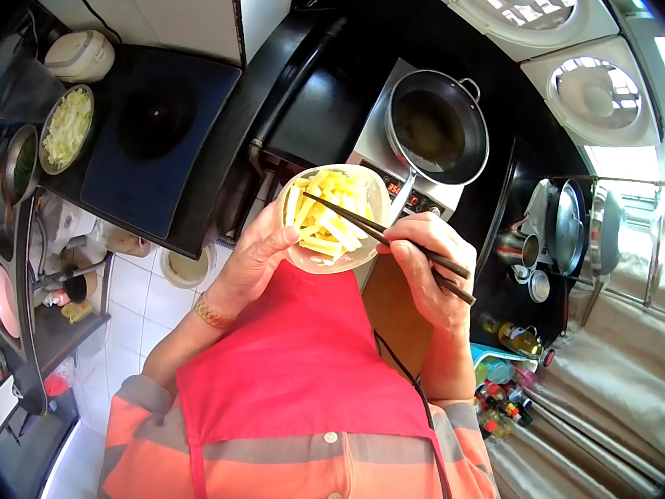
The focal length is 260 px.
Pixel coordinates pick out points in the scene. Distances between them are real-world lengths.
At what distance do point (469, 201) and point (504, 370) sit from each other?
64.2cm

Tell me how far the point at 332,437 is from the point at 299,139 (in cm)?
177.6

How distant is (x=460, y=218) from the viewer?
2.982ft

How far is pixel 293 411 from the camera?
0.19 metres

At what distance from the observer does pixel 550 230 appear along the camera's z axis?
0.69m

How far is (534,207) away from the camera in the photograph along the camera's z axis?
69.9cm

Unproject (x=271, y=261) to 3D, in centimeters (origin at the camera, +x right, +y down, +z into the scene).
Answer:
(-9.0, 1.8, 37.3)

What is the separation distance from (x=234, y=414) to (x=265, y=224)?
0.24m

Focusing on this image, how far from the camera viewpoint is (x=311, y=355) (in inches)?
11.17

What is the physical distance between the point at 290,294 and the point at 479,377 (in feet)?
2.24

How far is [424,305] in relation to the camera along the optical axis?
22.8cm

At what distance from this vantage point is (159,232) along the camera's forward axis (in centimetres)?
46.5

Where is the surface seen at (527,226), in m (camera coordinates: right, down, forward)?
(0.686, -0.087, 0.724)

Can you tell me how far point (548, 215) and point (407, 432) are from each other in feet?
2.98

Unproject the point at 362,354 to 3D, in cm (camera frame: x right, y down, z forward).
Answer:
(3.9, 13.7, 31.8)

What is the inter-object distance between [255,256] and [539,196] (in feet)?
3.02

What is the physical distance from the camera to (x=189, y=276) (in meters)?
1.24

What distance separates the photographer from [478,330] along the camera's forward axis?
0.85 metres
